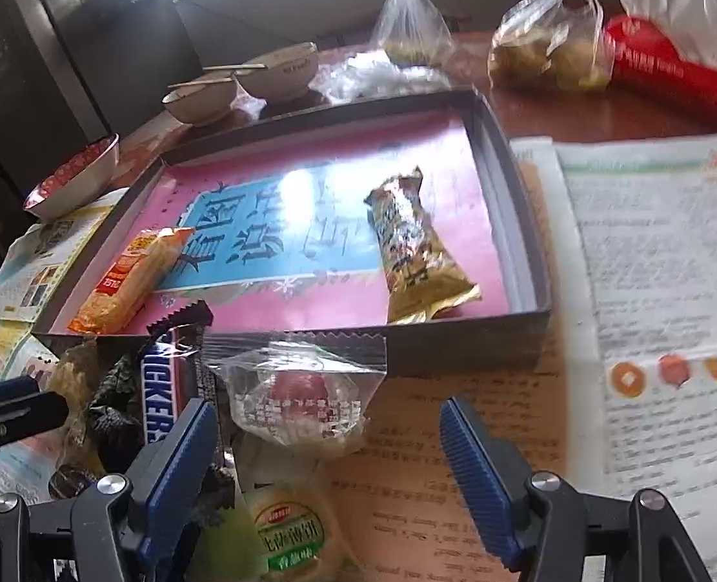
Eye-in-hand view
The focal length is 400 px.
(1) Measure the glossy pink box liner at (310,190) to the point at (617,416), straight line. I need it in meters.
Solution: 0.235 meters.
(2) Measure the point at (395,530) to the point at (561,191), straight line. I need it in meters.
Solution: 0.219 meters.
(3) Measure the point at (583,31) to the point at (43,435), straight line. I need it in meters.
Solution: 0.588 meters.
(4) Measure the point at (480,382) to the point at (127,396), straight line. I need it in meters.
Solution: 0.162 meters.
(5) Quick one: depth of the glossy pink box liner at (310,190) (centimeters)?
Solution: 27.5 centimeters.
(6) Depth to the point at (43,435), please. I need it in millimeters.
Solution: 189 millimeters.
